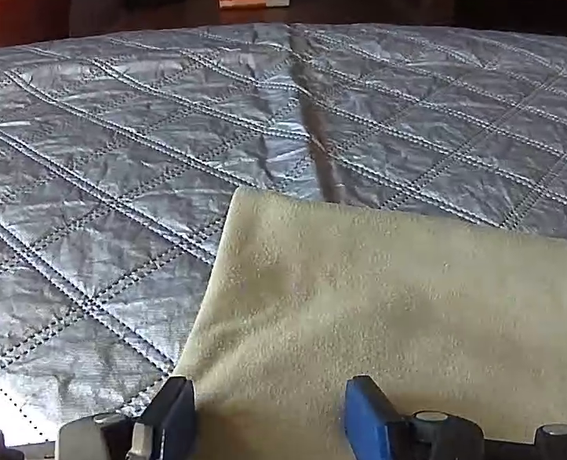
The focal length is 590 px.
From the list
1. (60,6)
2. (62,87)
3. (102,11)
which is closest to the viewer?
(62,87)

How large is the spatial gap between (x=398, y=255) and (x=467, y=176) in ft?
0.379

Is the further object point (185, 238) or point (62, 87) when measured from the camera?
point (62, 87)

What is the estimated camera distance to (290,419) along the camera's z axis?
0.153 metres

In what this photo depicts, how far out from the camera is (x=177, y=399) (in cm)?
12.4

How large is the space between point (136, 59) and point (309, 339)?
306 mm

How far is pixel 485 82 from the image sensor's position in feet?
1.316

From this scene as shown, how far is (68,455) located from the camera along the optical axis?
3.37 inches

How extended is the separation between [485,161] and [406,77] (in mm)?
119

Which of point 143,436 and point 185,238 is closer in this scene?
point 143,436

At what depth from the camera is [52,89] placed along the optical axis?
0.391m

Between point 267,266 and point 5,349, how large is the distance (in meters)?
0.102

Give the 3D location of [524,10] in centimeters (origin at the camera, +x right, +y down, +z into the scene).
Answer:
(43.7, -40.1, 94.6)

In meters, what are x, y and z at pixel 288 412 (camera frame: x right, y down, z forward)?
(0.002, 0.050, 0.156)

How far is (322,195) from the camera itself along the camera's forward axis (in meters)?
0.269

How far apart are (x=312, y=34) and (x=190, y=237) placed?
0.280 meters

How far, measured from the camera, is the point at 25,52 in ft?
1.516

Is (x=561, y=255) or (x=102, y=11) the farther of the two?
(x=102, y=11)

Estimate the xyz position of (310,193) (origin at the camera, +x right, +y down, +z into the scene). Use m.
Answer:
(0.013, -0.017, 0.272)

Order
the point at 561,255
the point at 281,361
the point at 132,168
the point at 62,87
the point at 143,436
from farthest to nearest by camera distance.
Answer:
the point at 62,87
the point at 132,168
the point at 561,255
the point at 281,361
the point at 143,436

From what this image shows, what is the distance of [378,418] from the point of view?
11.0 cm

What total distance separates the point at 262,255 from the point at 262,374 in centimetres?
4.6

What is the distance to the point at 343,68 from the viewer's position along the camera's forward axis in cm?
41.2
